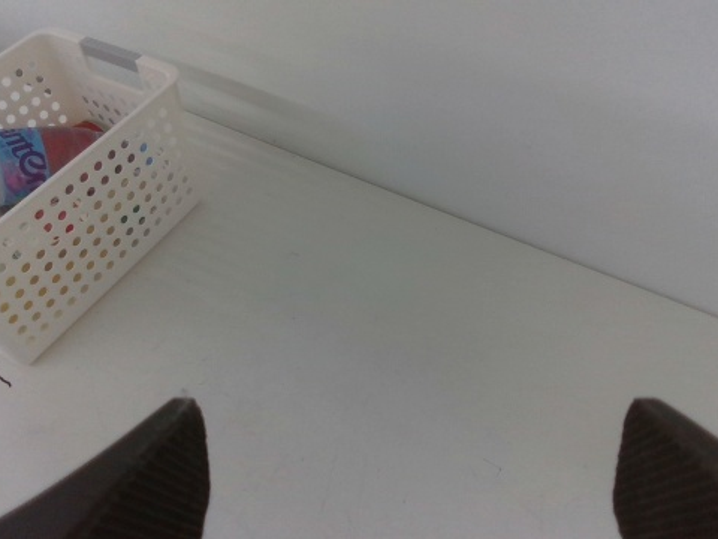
depth at point column 163, row 349 - 58 cm.
depth at point column 68, row 45 - 65 cm.
depth at point column 177, row 148 - 63 cm.
depth at point column 424, row 45 - 55 cm.
depth at point column 439, row 402 - 53 cm.
depth at point column 124, row 165 - 58 cm.
camera-to-point column 585, row 390 distance - 53 cm.
